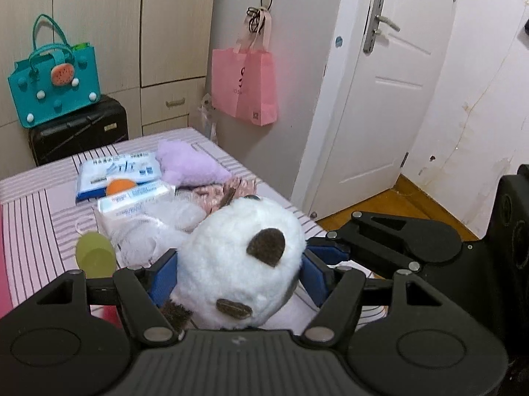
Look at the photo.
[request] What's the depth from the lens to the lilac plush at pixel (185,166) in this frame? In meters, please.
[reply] 0.333 meters from the camera.
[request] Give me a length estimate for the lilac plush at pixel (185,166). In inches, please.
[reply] It's 3.7 inches long.
